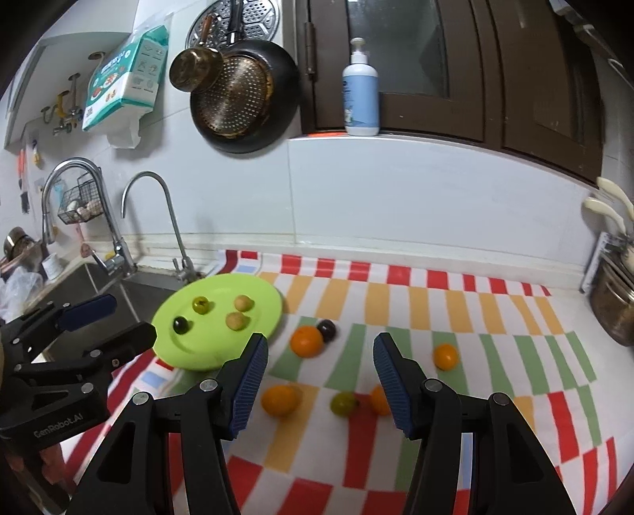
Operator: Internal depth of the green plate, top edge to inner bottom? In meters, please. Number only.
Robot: 0.015
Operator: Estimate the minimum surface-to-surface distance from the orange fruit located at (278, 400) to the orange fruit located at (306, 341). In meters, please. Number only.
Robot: 0.043
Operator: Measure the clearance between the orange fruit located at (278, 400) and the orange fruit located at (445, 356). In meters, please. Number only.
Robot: 0.166
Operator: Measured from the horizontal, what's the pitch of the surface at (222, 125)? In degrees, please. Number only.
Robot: 83
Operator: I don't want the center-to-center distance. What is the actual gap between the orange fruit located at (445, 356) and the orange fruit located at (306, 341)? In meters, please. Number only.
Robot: 0.139
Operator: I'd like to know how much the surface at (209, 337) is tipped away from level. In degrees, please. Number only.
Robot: 1
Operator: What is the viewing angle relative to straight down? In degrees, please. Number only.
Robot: 62
